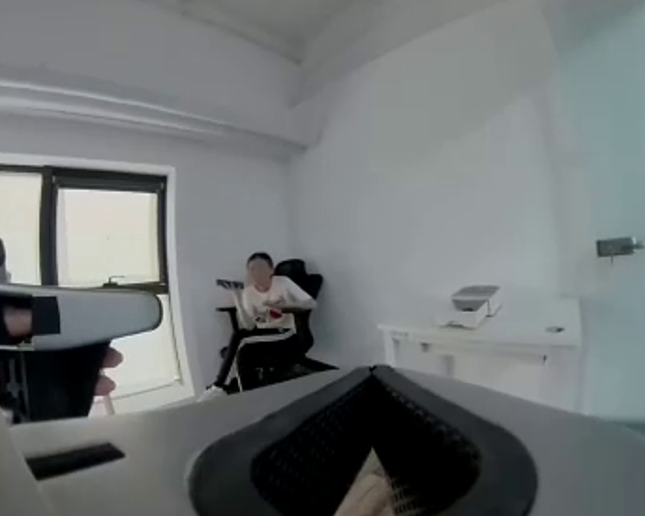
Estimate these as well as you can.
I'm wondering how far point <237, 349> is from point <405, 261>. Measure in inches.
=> About 48.6 inches.
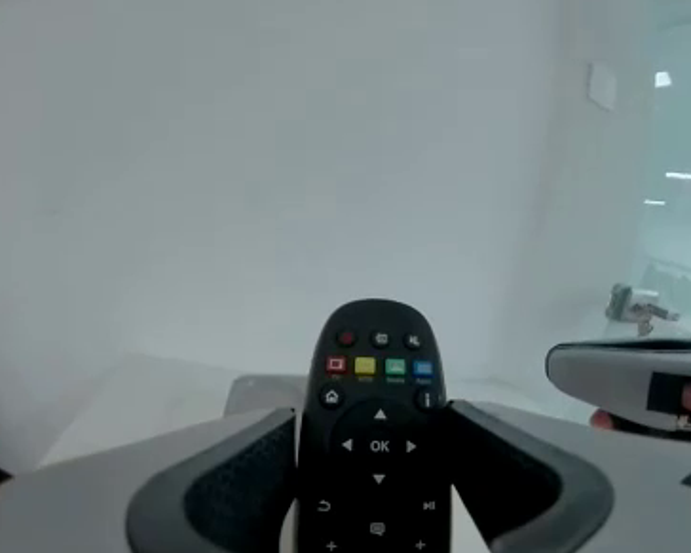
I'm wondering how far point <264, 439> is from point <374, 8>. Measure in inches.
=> About 21.4 inches.
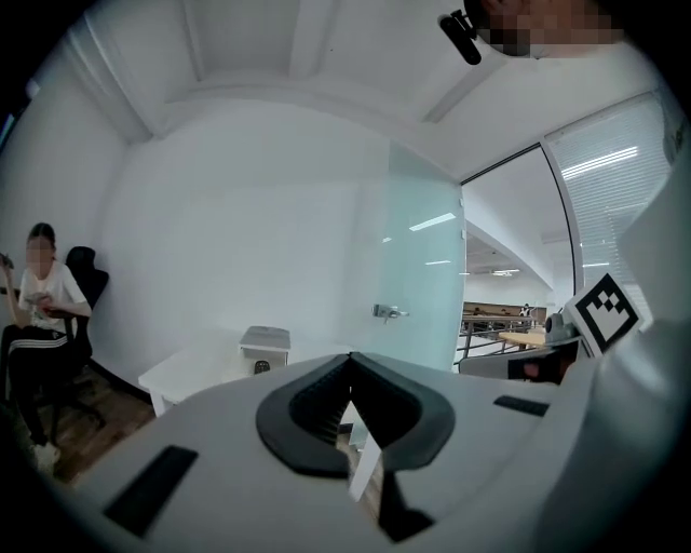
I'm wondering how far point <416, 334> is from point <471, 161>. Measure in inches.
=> About 68.6 inches.
